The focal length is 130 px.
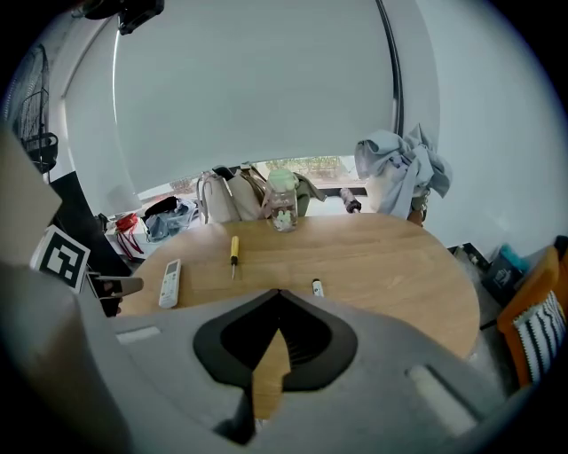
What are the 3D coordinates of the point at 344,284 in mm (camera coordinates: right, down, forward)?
(128, 121, 243)

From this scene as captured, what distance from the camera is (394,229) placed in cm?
35.4

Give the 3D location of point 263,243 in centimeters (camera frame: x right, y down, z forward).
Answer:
(-5.3, 5.5, 37.9)

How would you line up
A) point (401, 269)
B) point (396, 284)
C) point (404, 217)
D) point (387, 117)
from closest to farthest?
point (396, 284)
point (401, 269)
point (404, 217)
point (387, 117)

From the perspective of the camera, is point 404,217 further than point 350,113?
No

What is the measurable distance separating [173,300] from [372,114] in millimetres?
1018

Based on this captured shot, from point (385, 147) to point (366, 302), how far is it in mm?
510

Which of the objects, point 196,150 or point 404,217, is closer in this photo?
point 404,217

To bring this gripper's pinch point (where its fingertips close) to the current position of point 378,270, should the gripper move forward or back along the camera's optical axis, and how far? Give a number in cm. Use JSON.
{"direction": "forward", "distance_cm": 14.6}

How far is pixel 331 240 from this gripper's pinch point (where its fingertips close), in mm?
288

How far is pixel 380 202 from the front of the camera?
17.71 inches

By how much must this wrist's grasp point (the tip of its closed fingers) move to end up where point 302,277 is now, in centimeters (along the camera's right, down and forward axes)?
(5.1, 6.0, 16.6)

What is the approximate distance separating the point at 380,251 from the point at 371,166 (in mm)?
364

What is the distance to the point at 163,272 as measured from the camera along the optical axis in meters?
0.305

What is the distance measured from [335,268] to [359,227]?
0.619ft

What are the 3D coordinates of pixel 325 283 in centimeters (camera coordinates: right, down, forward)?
(8.9, 12.0, 25.2)

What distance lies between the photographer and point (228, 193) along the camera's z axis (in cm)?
46.7

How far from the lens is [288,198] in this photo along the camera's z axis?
1.155ft

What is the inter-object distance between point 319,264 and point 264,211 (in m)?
0.269

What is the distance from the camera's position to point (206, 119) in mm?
496

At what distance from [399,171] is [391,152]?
0.109m

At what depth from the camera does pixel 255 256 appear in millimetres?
338

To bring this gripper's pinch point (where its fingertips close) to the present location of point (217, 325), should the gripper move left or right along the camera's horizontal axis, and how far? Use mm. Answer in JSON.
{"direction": "left", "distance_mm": 25}

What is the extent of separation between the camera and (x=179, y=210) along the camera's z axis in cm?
63.3

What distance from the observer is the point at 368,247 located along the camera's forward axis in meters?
0.312

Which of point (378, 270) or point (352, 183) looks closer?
point (378, 270)

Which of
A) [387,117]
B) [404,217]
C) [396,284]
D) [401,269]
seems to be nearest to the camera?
[396,284]
